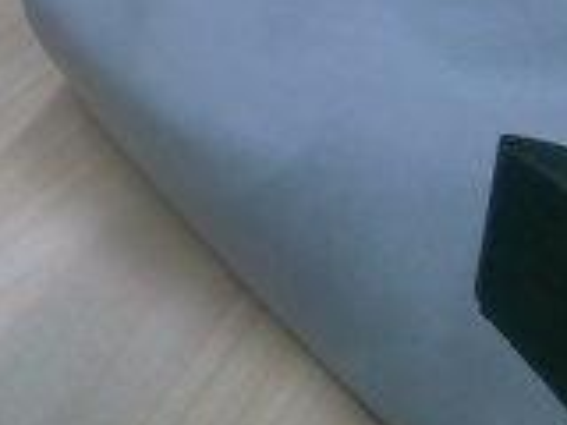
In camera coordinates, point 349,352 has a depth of 0.151 m.
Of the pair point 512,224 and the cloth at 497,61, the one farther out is the cloth at 497,61.
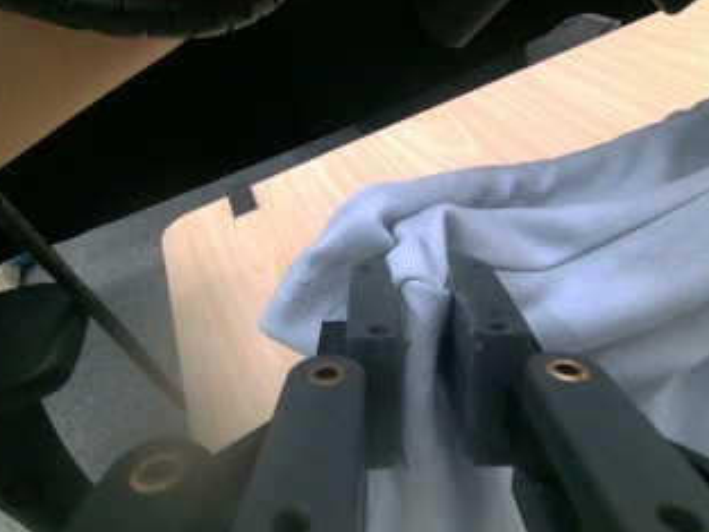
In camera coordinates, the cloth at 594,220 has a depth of 0.133 m.
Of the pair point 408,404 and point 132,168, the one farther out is point 132,168.
